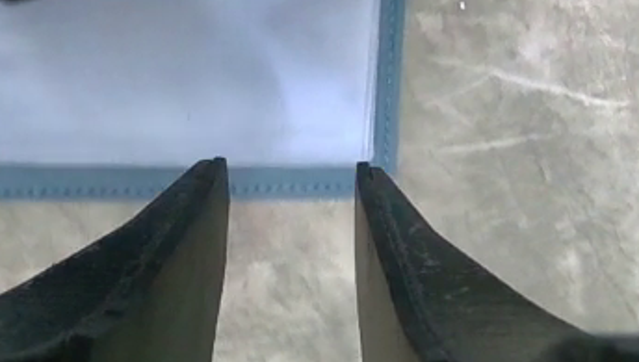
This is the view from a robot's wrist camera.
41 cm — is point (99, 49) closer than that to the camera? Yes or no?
Yes
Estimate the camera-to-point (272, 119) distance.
19.8 cm
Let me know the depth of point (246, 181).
20.6 cm
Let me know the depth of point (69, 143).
19.8 cm
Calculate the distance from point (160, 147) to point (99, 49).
2.9 cm
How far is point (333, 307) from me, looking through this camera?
22.5 cm
